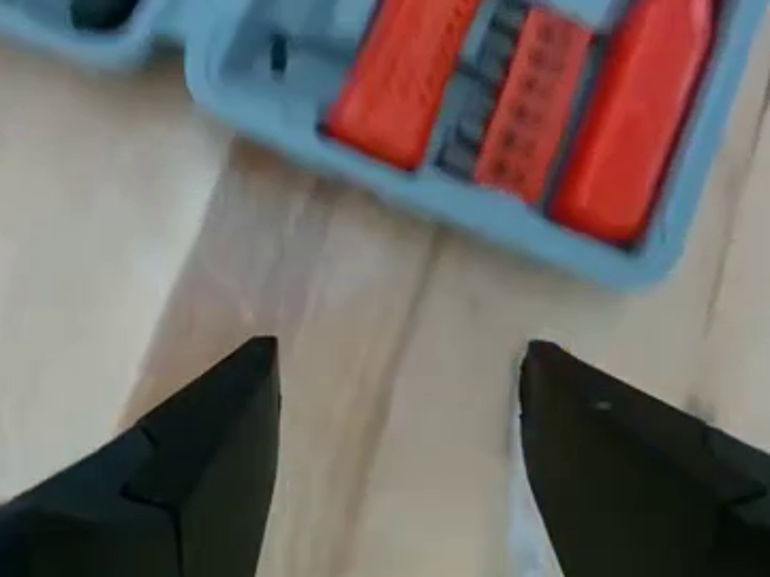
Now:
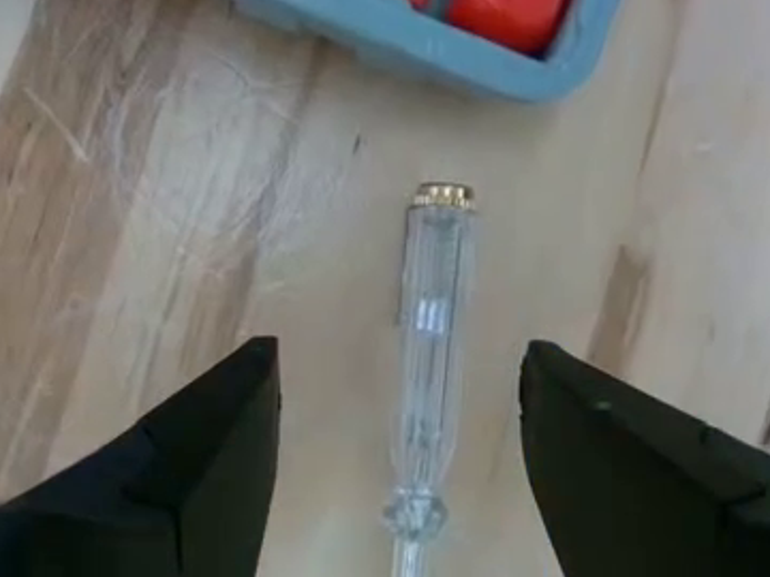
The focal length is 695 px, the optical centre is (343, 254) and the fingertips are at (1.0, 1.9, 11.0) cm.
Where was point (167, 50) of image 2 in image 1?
[319, 227]
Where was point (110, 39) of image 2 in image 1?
[273, 217]
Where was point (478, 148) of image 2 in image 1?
[573, 318]
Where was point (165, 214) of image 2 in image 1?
[317, 367]
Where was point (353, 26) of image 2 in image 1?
[481, 227]
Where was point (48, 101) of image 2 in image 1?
[221, 271]
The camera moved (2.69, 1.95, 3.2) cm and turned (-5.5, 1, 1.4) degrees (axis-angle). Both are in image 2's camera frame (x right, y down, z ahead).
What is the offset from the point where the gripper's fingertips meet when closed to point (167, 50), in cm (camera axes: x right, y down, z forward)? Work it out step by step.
In image 1: (319, 227)
Lens distortion: small
Without the rotation = (319, 227) rotated by (5.5, -1, -1.4) degrees = (305, 160)
Shift in x = 305 − 167 = 138 px
Pixels from centre = 305 − 343 = -38 px
Depth = (focal length × move right − pixels from centre × move ahead) ÷ shift = (695 × 2.69 − (-38) × 3.2) ÷ 138 = (1869.55 − (-121.6)) ÷ 138 = 1991.15 ÷ 138 = 14.4 cm
Right of the camera = (x − centre x) × depth ÷ focal length = (167 − 343) × 14.4 ÷ 695 = -3.6 cm
Down from the camera = (y − centre y) × depth ÷ focal length = (50 − 254) × 14.4 ÷ 695 = -4.2 cm
Offset = (right, down, depth) − fingertips = (-3.6, -4.2, 14.4) − (1.0, 1.9, 11.0) = (-4.6, -6.1, 3.4) cm
Is that point where the fingertips would close? no
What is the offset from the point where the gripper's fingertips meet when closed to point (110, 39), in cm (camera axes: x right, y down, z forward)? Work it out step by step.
In image 1: (273, 217)
Lens distortion: small
Without the rotation = (273, 217) rotated by (5.5, -1, -1.4) degrees = (258, 151)
Shift in x = 258 − 110 = 148 px
Pixels from centre = 258 − 343 = -85 px
Depth = (focal length × move right − pixels from centre × move ahead) ÷ shift = (695 × 2.69 − (-85) × 3.2) ÷ 148 = (1869.55 − (-272)) ÷ 148 = 2141.55 ÷ 148 = 14.5 cm
Right of the camera = (x − centre x) × depth ÷ focal length = (110 − 343) × 14.5 ÷ 695 = -4.9 cm
Down from the camera = (y − centre y) × depth ÷ focal length = (39 − 254) × 14.5 ÷ 695 = -4.5 cm
Offset = (right, down, depth) − fingertips = (-4.9, -4.5, 14.5) − (1.0, 1.9, 11.0) = (-5.9, -6.4, 3.5) cm
Is that point where the fingertips would close? no
